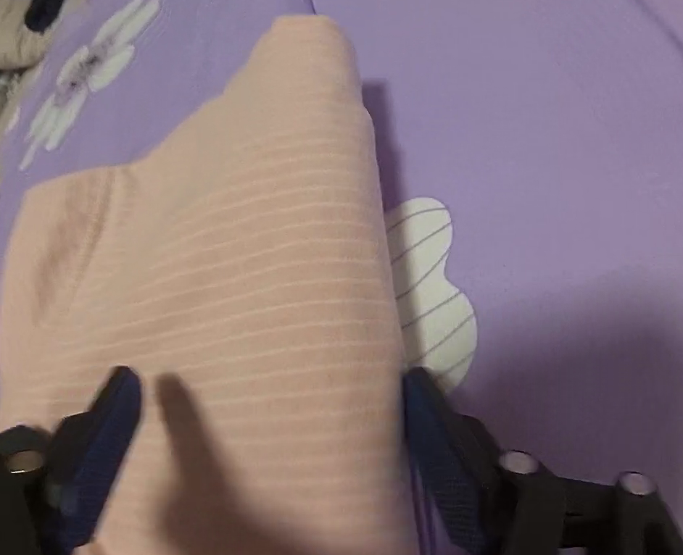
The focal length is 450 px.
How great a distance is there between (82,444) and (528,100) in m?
0.167

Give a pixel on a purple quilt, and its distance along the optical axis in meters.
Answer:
(598, 65), 0.132 meters

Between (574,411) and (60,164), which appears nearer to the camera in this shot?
(574,411)

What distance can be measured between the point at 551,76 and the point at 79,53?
60.7 cm

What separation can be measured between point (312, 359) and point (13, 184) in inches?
18.93

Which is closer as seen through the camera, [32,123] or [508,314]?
[508,314]

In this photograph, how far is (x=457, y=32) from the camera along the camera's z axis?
0.172 meters

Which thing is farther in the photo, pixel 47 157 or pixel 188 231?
pixel 47 157

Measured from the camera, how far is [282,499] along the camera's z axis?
102 mm

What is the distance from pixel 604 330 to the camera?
0.351 ft

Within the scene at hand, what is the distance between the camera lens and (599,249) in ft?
0.379

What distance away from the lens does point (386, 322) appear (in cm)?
11.6

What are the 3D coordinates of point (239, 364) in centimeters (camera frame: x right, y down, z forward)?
(-2.7, 2.3, 11.5)

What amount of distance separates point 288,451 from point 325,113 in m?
0.100

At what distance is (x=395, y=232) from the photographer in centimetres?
15.0

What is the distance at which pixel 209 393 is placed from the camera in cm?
11.6

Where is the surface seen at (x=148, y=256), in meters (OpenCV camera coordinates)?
(-0.065, -0.007, 0.140)

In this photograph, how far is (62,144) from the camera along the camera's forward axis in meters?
0.360
